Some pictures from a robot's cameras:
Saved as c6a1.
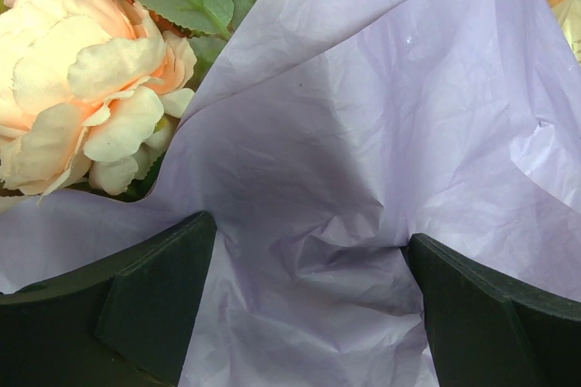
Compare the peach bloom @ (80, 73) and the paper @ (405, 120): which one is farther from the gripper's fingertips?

The peach bloom.

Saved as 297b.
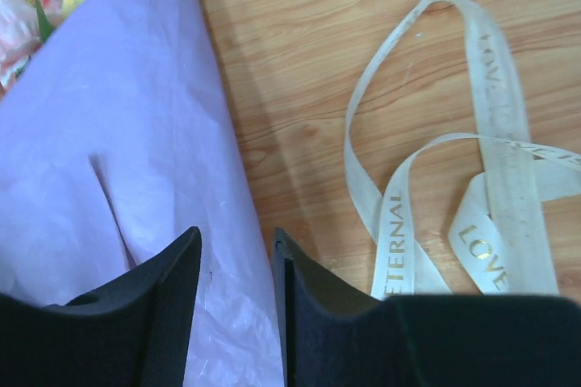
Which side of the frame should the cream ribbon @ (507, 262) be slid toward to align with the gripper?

Left.

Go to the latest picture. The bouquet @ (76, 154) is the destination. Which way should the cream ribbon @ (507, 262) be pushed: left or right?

Left.

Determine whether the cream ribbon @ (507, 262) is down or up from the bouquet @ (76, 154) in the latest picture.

Down.

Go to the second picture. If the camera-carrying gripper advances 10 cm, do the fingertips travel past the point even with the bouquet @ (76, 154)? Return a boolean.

True

